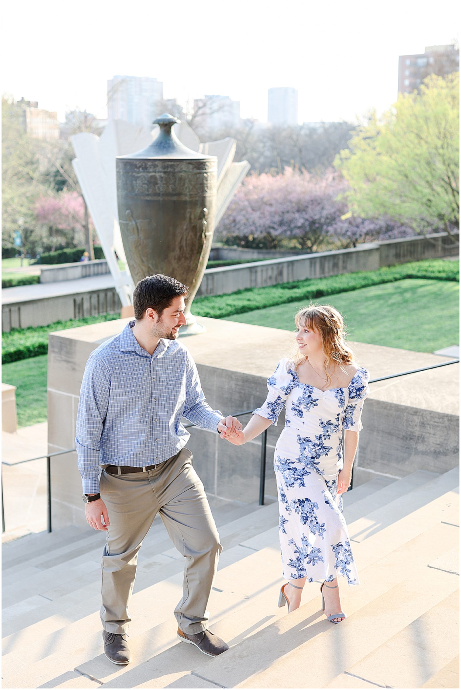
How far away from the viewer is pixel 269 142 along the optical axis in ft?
165

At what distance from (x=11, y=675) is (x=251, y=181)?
3081cm

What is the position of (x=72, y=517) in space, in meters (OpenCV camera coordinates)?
(-1.75, 1.91, 7.70)

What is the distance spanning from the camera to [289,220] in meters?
30.0

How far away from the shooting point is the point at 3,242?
3353 cm

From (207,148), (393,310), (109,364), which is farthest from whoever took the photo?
(393,310)

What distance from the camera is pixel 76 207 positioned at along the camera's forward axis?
3388 centimetres

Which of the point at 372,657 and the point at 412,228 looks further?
the point at 412,228

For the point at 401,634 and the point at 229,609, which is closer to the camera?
the point at 401,634

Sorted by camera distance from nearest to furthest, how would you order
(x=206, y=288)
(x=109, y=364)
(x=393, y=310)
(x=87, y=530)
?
(x=109, y=364)
(x=87, y=530)
(x=393, y=310)
(x=206, y=288)

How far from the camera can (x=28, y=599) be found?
189 inches

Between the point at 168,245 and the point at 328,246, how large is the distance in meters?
23.1

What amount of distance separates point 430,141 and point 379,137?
1.86m

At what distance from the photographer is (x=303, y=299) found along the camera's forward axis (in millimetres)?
18438

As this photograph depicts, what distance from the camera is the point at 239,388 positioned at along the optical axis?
6477mm

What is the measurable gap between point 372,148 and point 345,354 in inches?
815

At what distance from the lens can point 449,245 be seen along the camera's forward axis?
1028 inches

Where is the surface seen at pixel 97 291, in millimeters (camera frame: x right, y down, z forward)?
(-3404, -1376, 17812)

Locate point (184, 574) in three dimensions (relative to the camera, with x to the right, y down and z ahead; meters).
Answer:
(-0.21, 1.03, 3.13)

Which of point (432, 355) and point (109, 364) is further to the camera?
point (432, 355)

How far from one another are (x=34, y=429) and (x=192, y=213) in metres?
5.14

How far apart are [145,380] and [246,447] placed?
3472 millimetres

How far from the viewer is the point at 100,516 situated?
3055 mm
